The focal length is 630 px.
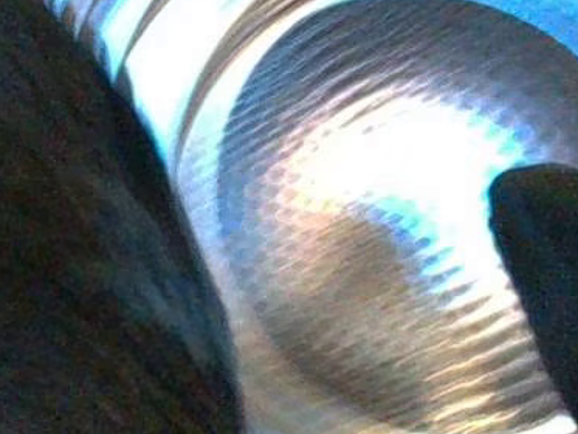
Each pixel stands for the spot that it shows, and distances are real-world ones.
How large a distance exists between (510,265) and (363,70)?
36.0 centimetres

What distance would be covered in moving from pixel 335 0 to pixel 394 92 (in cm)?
7.9

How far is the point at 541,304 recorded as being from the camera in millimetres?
95

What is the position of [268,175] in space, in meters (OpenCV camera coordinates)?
(-0.015, -0.030, 0.458)

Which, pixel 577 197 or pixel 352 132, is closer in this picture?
pixel 577 197

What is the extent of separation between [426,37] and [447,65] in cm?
2.4

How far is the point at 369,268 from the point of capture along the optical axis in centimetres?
44.7

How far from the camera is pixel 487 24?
1.447 feet

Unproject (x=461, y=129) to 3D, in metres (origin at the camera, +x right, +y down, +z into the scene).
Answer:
(0.117, -0.061, 0.444)

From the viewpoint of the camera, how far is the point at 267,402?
46.2 cm

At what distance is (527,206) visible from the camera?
9.7cm

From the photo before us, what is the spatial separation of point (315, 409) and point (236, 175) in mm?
175

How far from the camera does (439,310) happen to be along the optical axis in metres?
0.442

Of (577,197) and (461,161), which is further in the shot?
(461,161)

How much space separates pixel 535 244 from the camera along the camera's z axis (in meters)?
0.096

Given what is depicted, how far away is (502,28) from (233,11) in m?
0.186

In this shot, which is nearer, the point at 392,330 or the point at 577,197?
the point at 577,197

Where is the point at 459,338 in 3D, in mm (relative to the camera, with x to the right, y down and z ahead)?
(112, 80, 441)

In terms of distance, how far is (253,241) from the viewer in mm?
458

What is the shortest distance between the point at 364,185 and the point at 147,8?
195mm

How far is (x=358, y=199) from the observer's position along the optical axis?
1.474 ft
